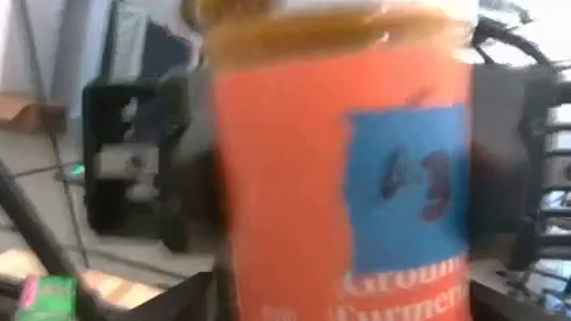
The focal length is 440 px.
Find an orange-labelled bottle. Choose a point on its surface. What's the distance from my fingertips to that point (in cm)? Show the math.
Where the fingertips would meet: at (338, 289), depth ≈ 10.9 cm
Orange-labelled bottle: at (336, 40), depth ≈ 5.8 cm
Forward = object depth - fingertip depth = 5.8 - 10.9 = -5.1 cm
Right of the fingertips ≈ -0.5 cm
Down from the fingertips ≈ -4.1 cm
Total distance = √(forward² + right² + down²) = √((-5.1)² + (-0.5)² + (-4.1)²) = 6.6 cm
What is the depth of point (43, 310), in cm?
33.4
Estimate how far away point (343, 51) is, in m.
0.059
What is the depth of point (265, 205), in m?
0.067
